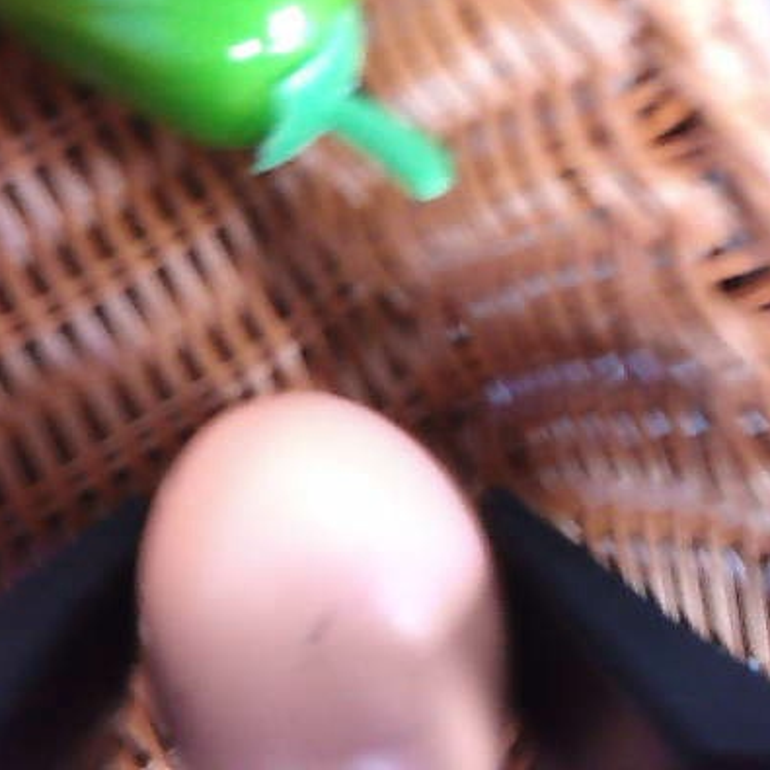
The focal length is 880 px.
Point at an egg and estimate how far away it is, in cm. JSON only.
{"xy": [316, 583], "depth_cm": 8.7}
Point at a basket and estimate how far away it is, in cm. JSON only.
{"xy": [650, 326], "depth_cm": 10.8}
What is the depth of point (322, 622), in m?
0.086
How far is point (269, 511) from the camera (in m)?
0.090
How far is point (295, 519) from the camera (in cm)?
9.0
